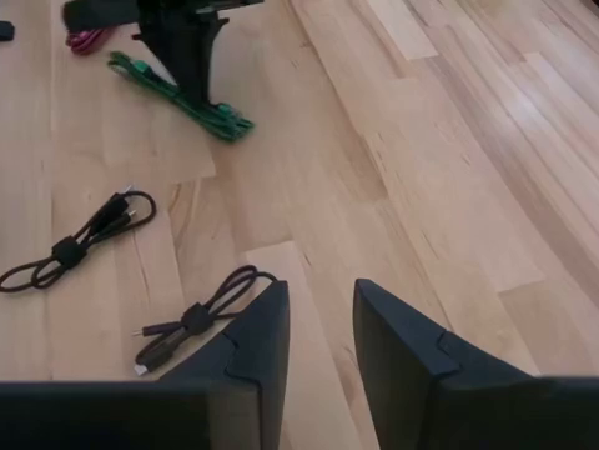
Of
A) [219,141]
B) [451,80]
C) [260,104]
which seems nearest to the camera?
[219,141]

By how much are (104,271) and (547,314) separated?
339 millimetres

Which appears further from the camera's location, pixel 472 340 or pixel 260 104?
pixel 260 104

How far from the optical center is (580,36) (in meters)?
0.497

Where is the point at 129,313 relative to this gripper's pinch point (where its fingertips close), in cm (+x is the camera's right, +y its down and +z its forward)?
(-13.0, 4.4, 17.9)

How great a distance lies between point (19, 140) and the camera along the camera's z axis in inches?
14.18

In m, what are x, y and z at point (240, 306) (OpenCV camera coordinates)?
(-0.044, 0.060, 0.296)

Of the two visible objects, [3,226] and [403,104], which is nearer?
[3,226]

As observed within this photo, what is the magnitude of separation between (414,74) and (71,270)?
1.256 feet

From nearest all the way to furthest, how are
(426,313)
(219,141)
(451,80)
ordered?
(426,313) < (219,141) < (451,80)

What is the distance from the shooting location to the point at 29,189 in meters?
0.335

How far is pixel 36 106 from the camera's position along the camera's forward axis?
1.252ft

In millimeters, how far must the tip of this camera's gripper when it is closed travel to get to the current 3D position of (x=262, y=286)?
201

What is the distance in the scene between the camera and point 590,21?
20.30 inches

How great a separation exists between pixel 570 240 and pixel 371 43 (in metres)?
0.289

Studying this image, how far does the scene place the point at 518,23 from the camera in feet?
1.654

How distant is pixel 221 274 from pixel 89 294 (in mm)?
98

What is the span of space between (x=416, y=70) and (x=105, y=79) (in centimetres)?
32.7

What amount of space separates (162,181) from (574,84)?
1.470 ft

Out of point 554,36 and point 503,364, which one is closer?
point 503,364

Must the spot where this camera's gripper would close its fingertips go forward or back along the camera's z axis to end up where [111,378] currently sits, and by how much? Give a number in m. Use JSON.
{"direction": "forward", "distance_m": 0.156}

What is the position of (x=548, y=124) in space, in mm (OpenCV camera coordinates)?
(252, -102, 417)

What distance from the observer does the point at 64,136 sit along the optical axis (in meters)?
0.365

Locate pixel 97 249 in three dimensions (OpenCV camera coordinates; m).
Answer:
(-0.158, 0.019, 0.312)

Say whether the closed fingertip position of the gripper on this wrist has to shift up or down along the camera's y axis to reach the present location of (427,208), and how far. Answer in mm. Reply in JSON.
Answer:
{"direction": "up", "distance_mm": 34}

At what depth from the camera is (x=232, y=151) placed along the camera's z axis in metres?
0.370

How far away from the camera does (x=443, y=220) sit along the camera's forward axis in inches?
13.73
